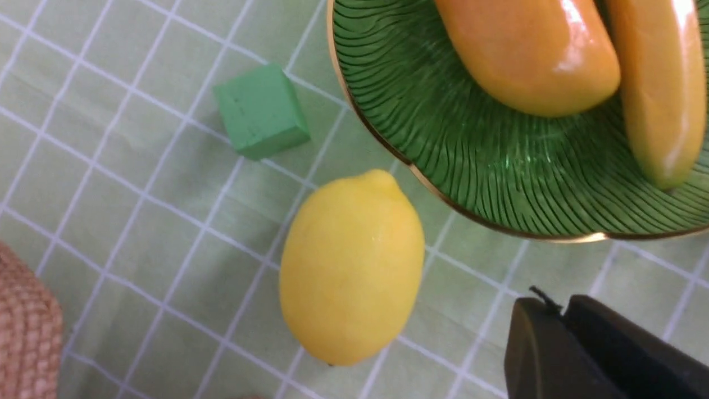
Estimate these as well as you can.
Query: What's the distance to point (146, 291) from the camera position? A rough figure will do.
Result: 30 cm
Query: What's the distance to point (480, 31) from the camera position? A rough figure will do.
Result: 23 cm
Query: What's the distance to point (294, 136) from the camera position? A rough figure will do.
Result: 27 cm
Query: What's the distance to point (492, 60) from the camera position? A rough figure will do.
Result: 23 cm
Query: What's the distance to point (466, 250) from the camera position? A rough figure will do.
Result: 27 cm
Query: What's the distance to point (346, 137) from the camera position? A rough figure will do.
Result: 28 cm
